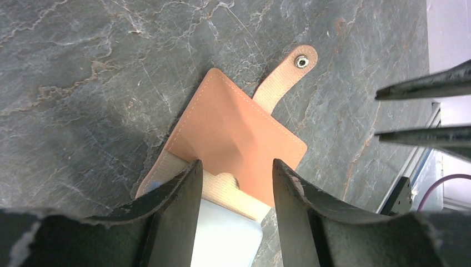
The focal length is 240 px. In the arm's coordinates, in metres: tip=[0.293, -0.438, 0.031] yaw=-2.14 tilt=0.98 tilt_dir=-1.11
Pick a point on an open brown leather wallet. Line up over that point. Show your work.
Open brown leather wallet: at (239, 133)
Going straight down, the gripper lands at: (222, 160)
Offset right in the picture ≈ 0.013 m
Offset up in the picture ≈ 0.018 m
Picture right, in the arm's axes = (cos(yaw), sin(yaw)) = (cos(-2.14), sin(-2.14)) = (-0.539, -0.842)
Picture up, in the arm's axes = (-sin(yaw), cos(yaw)) = (0.842, -0.539)
Move = offset right × picture right + offset up × picture up = 0.013 × (-0.539, -0.842) + 0.018 × (0.842, -0.539) = (0.008, -0.021) m
New position = tip + move = (0.293, -0.438) + (0.008, -0.021) = (0.301, -0.459) m
Length of the move = √(0.008² + (-0.021)²) = 0.022 m
Lined up to begin with (within 0.02 m)? 0.022 ≥ 0.02, so no
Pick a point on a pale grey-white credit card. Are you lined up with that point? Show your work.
Pale grey-white credit card: at (225, 236)
Going straight down, the gripper lands at: (222, 160)
Offset right in the picture ≈ -0.001 m
Offset up in the picture ≈ -0.052 m
Picture right, in the arm's axes = (cos(yaw), sin(yaw)) = (cos(-2.14), sin(-2.14)) = (-0.539, -0.842)
Picture up, in the arm's axes = (-sin(yaw), cos(yaw)) = (0.842, -0.539)
Move = offset right × picture right + offset up × picture up = -0.001 × (-0.539, -0.842) + (-0.052) × (0.842, -0.539) = (-0.043, 0.029) m
New position = tip + move = (0.293, -0.438) + (-0.043, 0.029) = (0.250, -0.409) m
Length of the move = √((-0.043)² + 0.029²) = 0.052 m
Lined up (within 0.02 m)? 0.052 ≥ 0.02, so no
